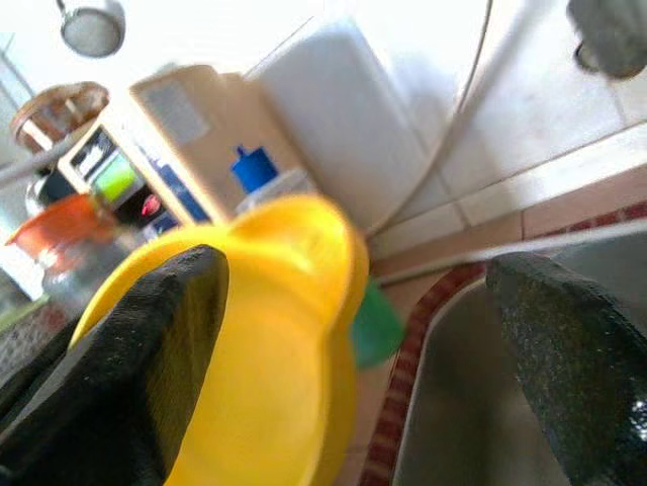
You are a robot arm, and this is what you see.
**Question:** In this picture, how far from the camera is point (x=350, y=102)? Roughly is fine.
**Answer:** 42 centimetres.

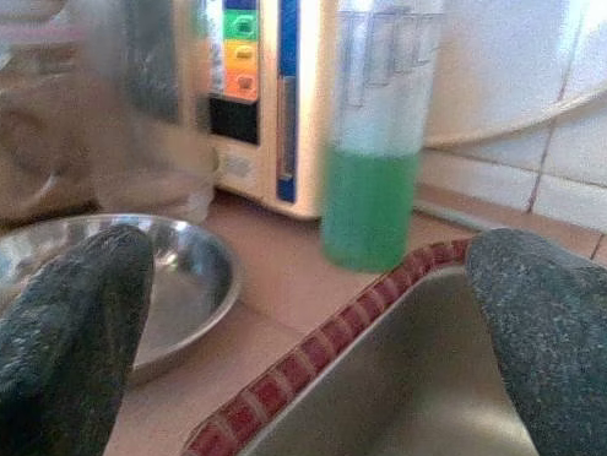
**Question:** In this picture, how far from the camera is point (x=394, y=194)? Roughly is fine.
**Answer:** 30 centimetres.

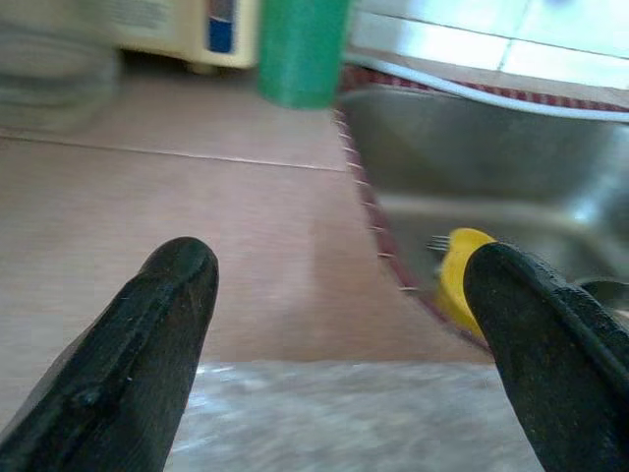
**Question:** In this picture, how far from the camera is the fork located at (x=438, y=243)? Roughly is fine.
**Answer:** 44 centimetres.

